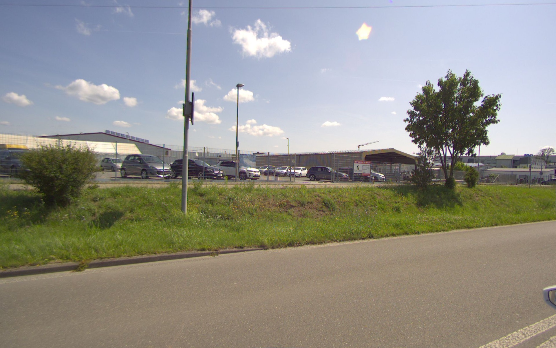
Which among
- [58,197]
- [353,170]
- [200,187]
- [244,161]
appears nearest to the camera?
[58,197]

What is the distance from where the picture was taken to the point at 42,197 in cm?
637

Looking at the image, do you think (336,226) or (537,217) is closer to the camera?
(336,226)

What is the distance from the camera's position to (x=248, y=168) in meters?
22.0

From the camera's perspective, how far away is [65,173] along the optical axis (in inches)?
232

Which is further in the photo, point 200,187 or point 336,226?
point 200,187

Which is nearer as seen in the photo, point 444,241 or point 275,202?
point 444,241

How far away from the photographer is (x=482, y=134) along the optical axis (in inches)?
615

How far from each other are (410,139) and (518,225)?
28.9 ft

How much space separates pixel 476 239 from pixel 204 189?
744cm

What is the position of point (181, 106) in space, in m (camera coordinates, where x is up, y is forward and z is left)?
(1.65, 7.00, 2.42)

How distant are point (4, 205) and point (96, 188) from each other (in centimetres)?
188

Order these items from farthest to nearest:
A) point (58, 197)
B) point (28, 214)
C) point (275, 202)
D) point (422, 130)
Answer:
1. point (422, 130)
2. point (275, 202)
3. point (58, 197)
4. point (28, 214)

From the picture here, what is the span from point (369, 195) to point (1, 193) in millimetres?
11716

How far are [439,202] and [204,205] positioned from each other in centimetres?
1135

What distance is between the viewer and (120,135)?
63.2 meters

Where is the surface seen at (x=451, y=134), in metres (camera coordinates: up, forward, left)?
(2.23, 16.04, -9.66)

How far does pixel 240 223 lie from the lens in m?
7.52

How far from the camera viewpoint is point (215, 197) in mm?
8648

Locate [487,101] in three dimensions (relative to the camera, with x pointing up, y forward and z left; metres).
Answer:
(3.68, 14.61, -10.62)

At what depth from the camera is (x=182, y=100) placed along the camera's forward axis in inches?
276

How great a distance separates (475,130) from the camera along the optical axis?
1577 centimetres

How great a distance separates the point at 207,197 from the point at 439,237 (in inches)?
250
